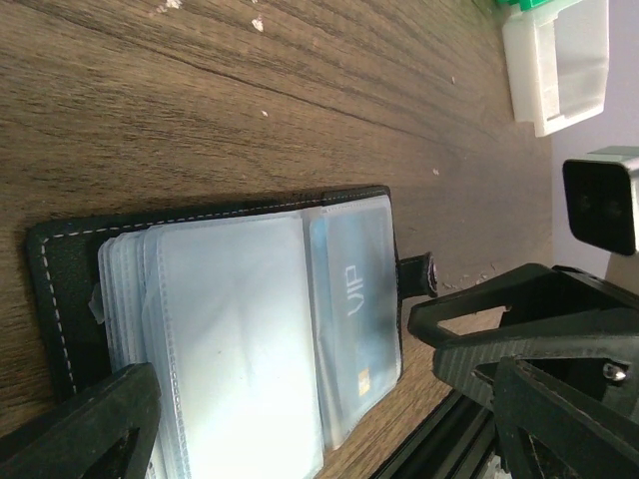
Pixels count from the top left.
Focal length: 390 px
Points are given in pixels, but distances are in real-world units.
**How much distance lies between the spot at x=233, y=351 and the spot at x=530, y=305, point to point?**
The estimated distance from the spot at x=530, y=305 to the spot at x=233, y=351 is 6.2 inches.

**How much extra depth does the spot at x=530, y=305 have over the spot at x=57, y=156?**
Taking the spot at x=57, y=156 as the reference, the spot at x=530, y=305 is farther away by 4.4 inches.

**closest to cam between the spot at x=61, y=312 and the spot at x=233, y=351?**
Of the spot at x=61, y=312 and the spot at x=233, y=351, nearest the camera position is the spot at x=61, y=312.

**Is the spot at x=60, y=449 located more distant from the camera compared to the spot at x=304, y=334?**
no

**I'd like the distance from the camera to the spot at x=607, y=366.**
The spot at x=607, y=366 has a depth from the camera of 5.8 inches.

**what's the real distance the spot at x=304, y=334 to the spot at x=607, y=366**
The spot at x=304, y=334 and the spot at x=607, y=366 sit about 4.6 inches from each other.

